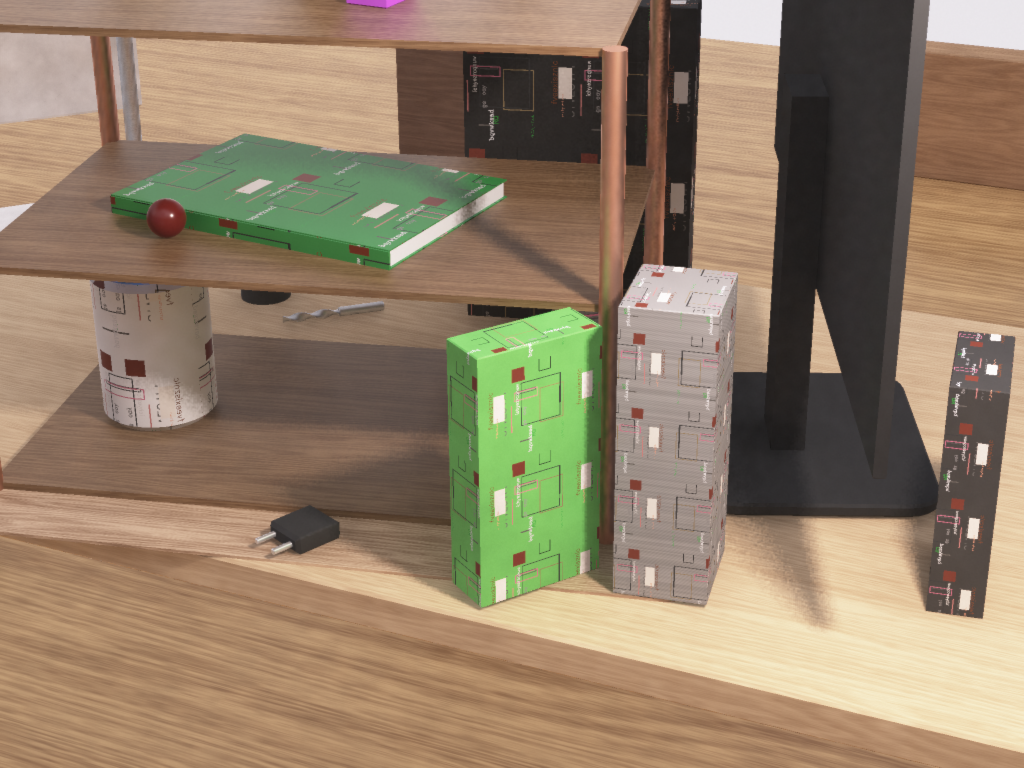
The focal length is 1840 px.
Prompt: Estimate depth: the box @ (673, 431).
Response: 114 cm

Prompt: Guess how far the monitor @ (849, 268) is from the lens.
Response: 116 cm

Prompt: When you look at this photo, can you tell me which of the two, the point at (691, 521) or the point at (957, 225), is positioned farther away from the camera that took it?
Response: the point at (957, 225)

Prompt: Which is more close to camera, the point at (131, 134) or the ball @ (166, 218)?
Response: the ball @ (166, 218)

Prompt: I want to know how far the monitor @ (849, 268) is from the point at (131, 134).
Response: 227 cm

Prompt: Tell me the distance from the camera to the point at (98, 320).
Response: 138 cm

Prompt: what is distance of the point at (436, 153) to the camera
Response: 353 cm

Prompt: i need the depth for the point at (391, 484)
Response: 133 cm

